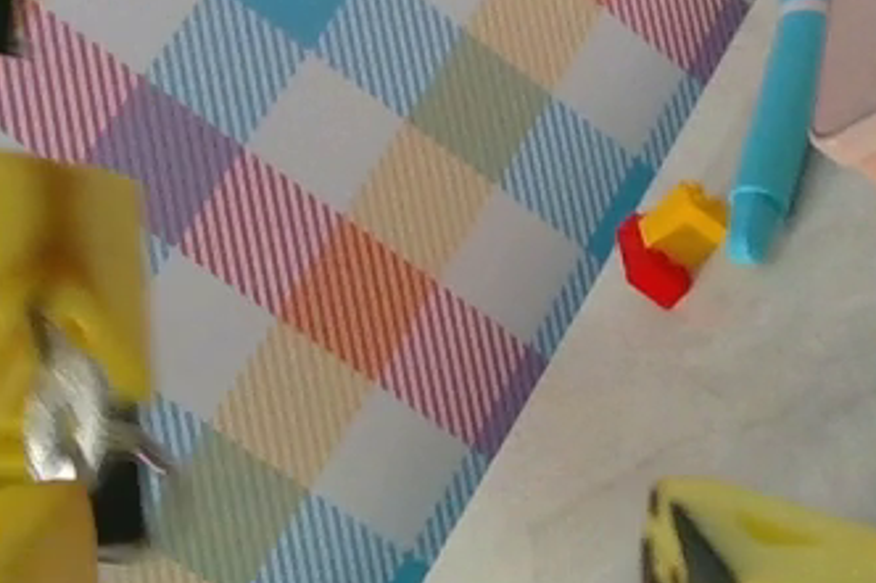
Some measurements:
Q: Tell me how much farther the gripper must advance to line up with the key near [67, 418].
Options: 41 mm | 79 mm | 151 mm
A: 41 mm
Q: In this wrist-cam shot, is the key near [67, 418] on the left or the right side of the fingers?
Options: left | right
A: left
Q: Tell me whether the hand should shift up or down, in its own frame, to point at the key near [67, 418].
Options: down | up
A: down
